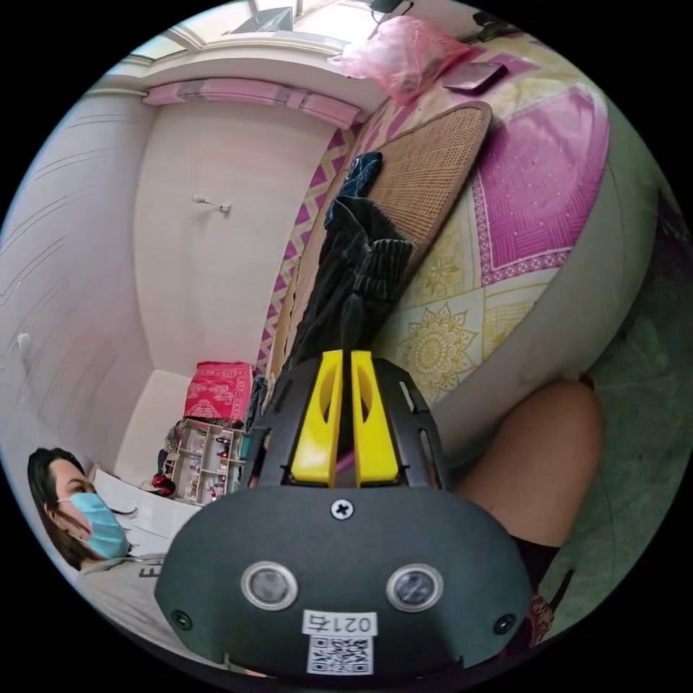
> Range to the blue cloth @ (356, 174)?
The depth is 0.61 m.
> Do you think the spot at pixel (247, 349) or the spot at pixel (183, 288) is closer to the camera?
It's the spot at pixel (183, 288).
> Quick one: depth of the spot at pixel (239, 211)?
2.22 m, roughly.
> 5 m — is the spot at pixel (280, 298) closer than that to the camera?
yes
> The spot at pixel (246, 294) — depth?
3.16 m or so.
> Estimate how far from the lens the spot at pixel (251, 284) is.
About 3.05 m.
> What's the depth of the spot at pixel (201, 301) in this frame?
It's roughly 2.98 m from the lens.
